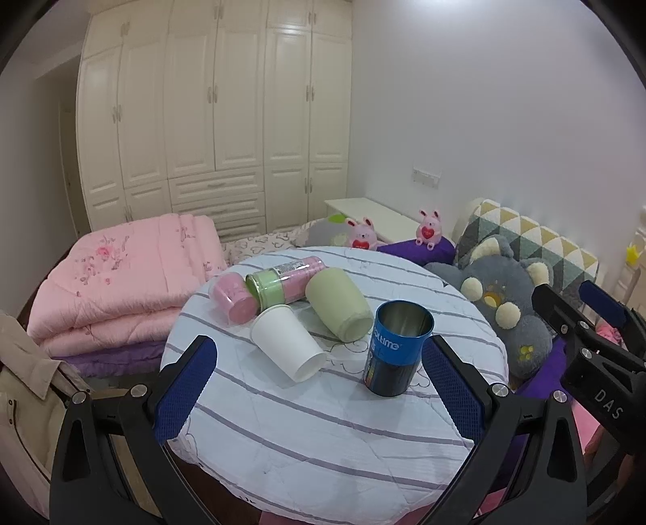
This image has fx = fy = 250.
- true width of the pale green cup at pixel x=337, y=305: 2.9 inches
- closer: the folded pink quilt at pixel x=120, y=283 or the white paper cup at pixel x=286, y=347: The white paper cup
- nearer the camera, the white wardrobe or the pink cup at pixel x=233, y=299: The pink cup
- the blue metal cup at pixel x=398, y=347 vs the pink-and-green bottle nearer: The blue metal cup
